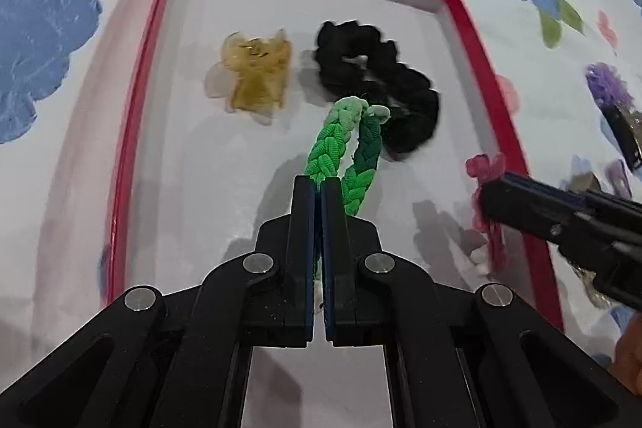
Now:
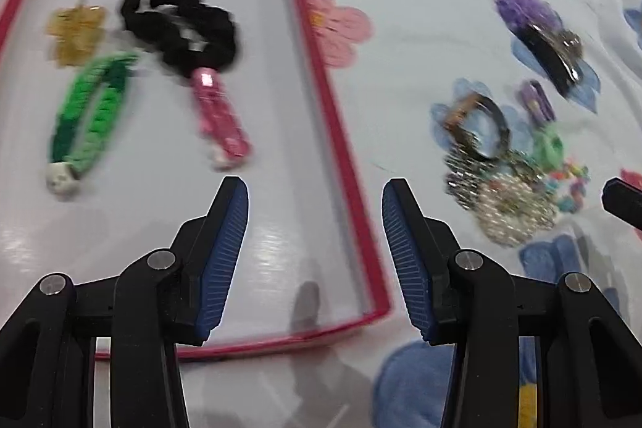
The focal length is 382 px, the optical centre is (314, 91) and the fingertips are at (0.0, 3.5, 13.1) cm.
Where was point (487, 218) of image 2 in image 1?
[591, 293]
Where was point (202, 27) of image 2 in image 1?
[403, 91]
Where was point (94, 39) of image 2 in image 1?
[283, 84]
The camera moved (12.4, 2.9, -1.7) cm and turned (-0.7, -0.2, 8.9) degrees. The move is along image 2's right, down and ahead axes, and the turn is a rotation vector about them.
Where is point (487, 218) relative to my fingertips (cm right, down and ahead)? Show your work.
Same point in image 1: (591, 293)
Lens distortion: too large to triangulate
Depth by eye ≈ 23.1 cm
Right of the camera ≈ 11.9 cm
Down from the camera ≈ 8.7 cm
Offset = (right, down, depth) - fingertips = (11.9, 8.7, 23.1) - (0.0, 3.5, 13.1) = (11.9, 5.2, 10.0) cm
Between the fingers? no
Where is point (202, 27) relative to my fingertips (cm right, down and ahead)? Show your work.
Same point in image 1: (403, 91)
Lens distortion: small
Without the rotation = (403, 91) rotated by (0.7, 0.2, -8.9) degrees = (403, 72)
Shift in x = 403 - 202 = 201 px
Pixels from centre = 403 - 314 = 89 px
Depth = (focal length · move right - pixels from centre · move ahead) / shift = (382 · 12.4 - 89 · (-1.7)) / 201 = (4736.8 - (-151.3)) / 201 = 4888.1 / 201 = 24.3 cm
Right of the camera ≈ -7.4 cm
Down from the camera ≈ -4.3 cm
Offset = (right, down, depth) - fingertips = (-7.4, -4.3, 24.3) - (0.0, 3.5, 13.1) = (-7.4, -7.8, 11.2) cm
Between the fingers? no
